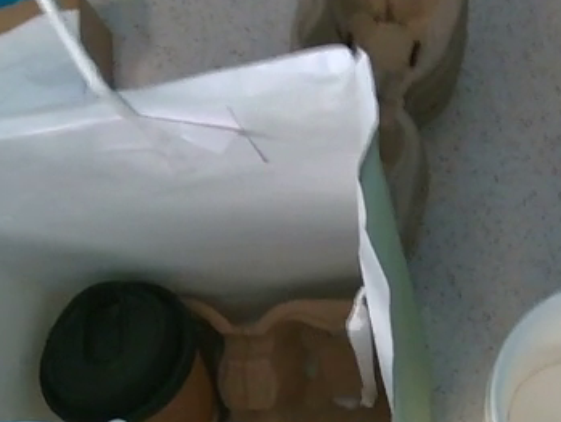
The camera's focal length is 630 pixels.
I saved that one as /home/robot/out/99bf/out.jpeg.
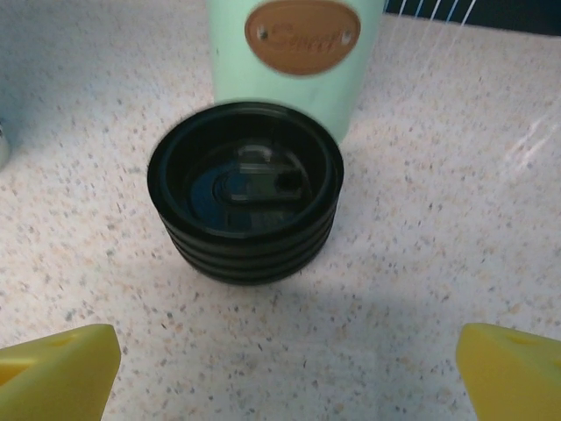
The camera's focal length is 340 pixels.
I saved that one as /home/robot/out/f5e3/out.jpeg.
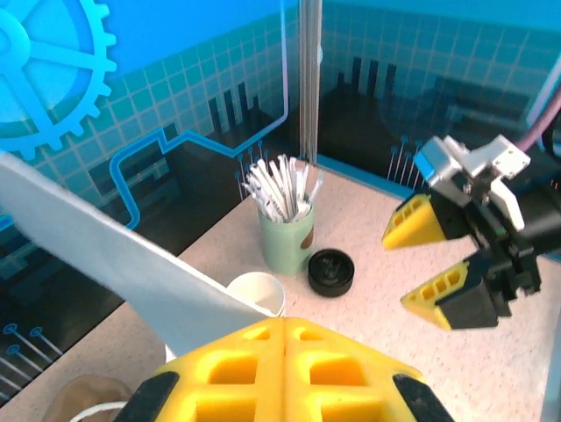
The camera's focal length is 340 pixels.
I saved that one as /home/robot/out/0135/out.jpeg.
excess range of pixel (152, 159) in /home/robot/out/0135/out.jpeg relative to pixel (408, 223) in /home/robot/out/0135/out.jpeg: 11.6 inches
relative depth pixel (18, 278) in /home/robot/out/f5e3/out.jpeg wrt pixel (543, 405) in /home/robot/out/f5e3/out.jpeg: 4.3 inches
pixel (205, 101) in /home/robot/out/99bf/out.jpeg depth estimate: 8.0 inches
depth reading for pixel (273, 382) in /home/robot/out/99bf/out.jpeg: 14.5 inches
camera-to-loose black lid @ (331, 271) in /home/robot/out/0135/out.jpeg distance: 26.7 inches
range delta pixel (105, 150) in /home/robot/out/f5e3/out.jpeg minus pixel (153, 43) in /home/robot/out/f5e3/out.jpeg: -3.3 inches
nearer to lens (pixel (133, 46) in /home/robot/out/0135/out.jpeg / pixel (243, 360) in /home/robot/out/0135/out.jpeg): pixel (243, 360) in /home/robot/out/0135/out.jpeg
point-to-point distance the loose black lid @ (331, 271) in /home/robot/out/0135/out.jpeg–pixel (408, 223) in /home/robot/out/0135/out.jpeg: 14.6 inches
